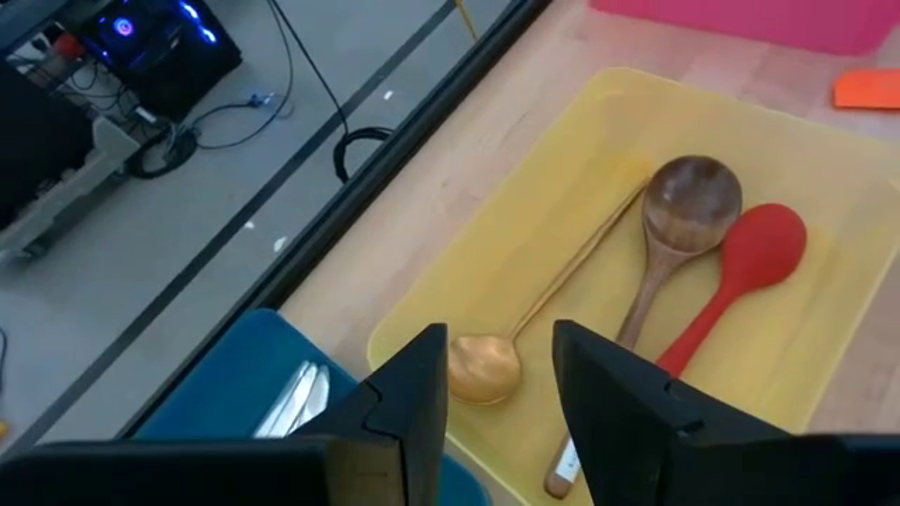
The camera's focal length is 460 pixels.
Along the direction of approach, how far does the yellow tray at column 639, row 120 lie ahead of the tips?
Still 251 millimeters.
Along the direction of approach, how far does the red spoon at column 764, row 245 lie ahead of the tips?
Still 158 millimeters.
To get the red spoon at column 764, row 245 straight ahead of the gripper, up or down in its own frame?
The gripper should go down.
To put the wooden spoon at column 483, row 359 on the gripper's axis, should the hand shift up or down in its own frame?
It's down in the gripper's frame.
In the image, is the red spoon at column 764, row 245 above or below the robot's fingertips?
The red spoon at column 764, row 245 appears above the robot's fingertips in the image.
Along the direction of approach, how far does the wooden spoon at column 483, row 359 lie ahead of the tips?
Still 139 millimeters.
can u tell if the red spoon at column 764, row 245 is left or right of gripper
Right, judging by the image.
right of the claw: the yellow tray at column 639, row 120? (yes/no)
Yes.
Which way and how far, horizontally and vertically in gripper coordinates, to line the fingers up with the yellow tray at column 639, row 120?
Shift 125 millimeters right and 37 millimeters up.
